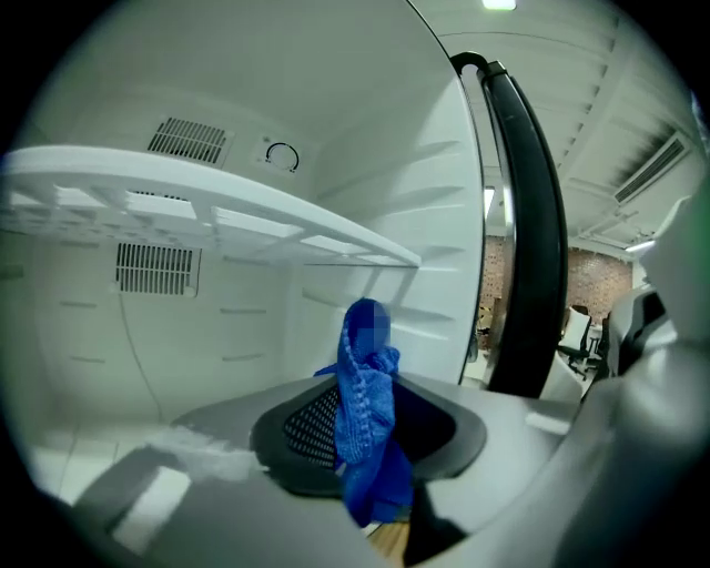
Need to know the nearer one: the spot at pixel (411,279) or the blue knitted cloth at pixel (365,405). blue knitted cloth at pixel (365,405)
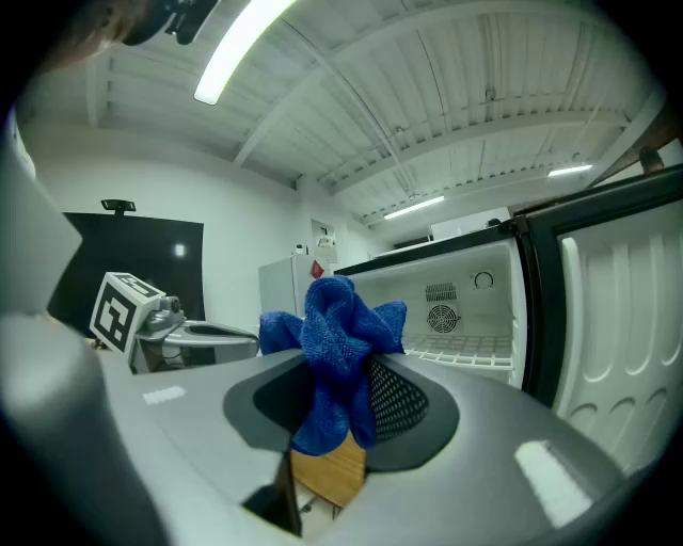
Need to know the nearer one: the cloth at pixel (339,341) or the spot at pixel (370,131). cloth at pixel (339,341)
